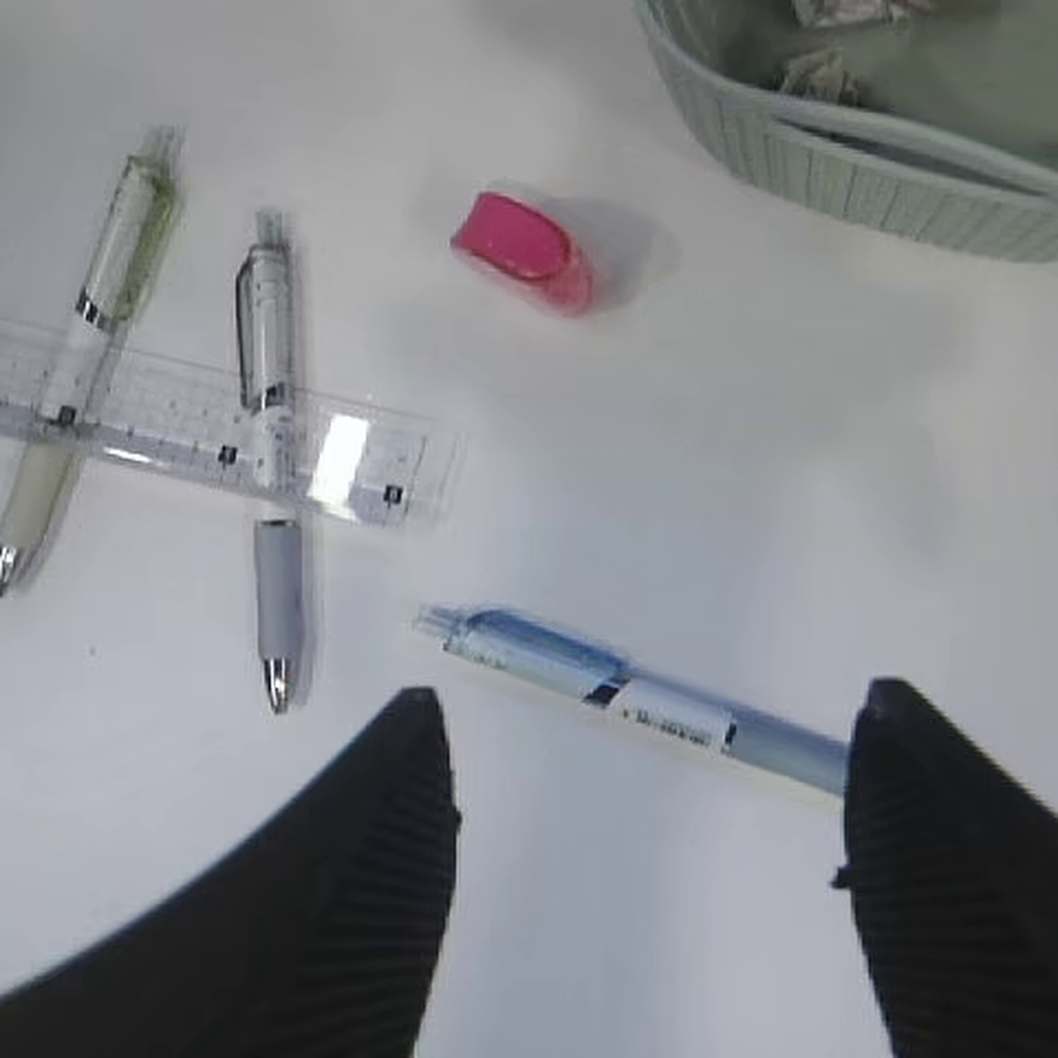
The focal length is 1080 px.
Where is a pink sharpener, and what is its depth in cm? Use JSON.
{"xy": [503, 232], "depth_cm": 28.9}
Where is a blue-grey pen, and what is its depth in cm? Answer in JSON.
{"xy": [508, 640], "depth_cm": 30.4}
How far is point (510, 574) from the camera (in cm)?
31.3
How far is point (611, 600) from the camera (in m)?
0.31
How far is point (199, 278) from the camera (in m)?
0.33
